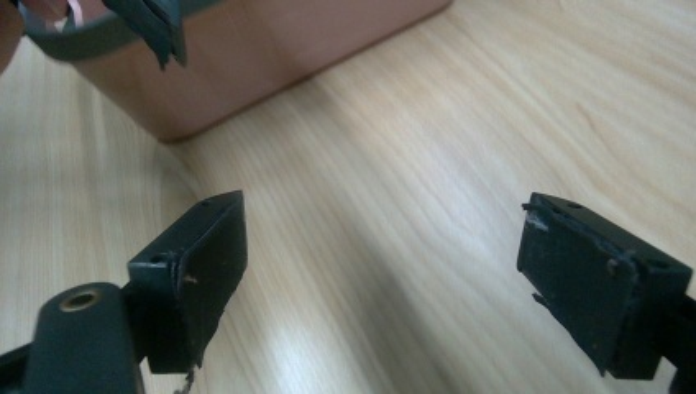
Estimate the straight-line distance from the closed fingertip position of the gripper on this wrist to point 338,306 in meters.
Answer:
0.070

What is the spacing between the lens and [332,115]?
0.227m

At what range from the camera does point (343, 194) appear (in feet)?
0.640

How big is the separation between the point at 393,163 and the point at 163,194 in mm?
141

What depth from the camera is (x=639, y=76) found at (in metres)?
0.200

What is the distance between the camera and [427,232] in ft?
0.575

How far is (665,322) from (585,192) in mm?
128

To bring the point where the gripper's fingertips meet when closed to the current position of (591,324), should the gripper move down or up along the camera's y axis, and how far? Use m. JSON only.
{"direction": "down", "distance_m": 0.019}

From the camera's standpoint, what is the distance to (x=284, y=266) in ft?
0.590

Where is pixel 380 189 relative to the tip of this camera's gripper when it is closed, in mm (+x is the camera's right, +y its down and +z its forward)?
(9, -10, 80)

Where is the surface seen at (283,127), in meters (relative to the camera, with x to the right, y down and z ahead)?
(-0.041, -0.045, 0.230)

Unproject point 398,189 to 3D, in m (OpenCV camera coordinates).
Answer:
(0.027, -0.004, 0.191)

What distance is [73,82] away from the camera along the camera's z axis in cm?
29.9

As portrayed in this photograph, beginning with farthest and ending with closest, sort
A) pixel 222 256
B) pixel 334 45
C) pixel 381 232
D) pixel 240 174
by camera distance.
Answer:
pixel 334 45 > pixel 240 174 > pixel 381 232 > pixel 222 256

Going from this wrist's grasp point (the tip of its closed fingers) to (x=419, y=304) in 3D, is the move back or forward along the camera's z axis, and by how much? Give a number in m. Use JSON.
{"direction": "forward", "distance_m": 0.046}

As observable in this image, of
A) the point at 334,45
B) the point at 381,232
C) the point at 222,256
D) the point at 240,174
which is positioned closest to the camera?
the point at 222,256

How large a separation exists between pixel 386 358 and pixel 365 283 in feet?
0.111

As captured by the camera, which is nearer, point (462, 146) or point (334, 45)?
point (462, 146)

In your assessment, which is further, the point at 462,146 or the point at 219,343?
the point at 462,146

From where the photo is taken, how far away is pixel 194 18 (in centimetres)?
18.0

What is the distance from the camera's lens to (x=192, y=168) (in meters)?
0.225

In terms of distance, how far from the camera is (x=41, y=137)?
0.269 meters

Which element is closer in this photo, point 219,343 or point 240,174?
point 219,343

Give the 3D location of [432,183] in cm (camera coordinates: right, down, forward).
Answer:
(4.5, -0.7, 18.9)

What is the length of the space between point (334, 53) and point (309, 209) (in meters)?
0.116

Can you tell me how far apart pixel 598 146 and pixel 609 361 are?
15.2 cm

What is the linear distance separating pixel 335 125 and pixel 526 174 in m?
0.112
